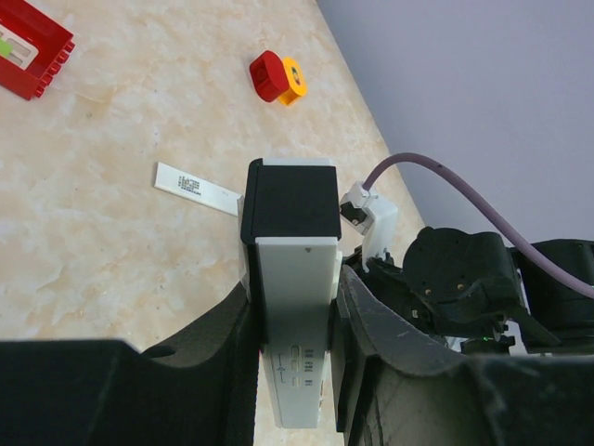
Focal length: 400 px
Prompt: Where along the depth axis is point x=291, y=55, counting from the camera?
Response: 26.1 inches

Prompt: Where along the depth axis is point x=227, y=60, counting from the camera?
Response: 21.3 inches

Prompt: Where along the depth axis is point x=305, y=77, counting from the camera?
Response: 26.3 inches

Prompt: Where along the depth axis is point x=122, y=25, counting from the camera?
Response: 17.1 inches

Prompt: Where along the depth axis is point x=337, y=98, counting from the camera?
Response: 28.3 inches

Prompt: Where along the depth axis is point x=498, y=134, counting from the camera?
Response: 28.8 inches

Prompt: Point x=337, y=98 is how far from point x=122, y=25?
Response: 15.3 inches

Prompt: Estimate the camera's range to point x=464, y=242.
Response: 10.9 inches

